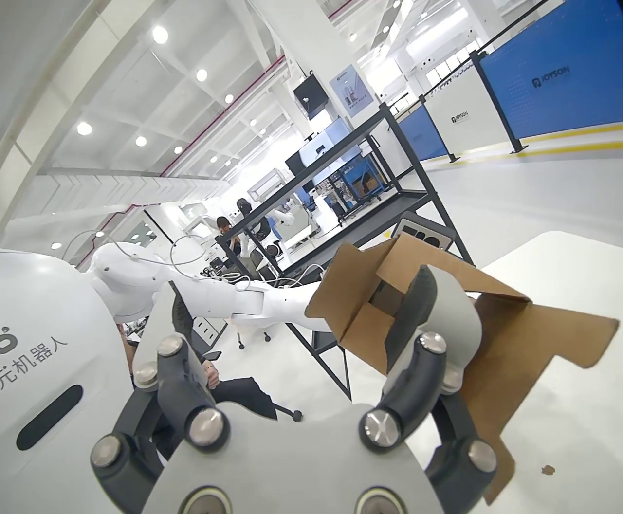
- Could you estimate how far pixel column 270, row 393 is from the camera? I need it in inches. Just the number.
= 59.5
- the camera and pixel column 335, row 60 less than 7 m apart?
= Yes
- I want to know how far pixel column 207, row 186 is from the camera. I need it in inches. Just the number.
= 238.2
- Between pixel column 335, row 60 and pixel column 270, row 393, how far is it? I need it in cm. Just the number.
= 384.1
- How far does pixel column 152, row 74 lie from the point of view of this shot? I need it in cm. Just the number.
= 398.4
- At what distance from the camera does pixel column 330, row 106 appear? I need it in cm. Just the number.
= 340.0
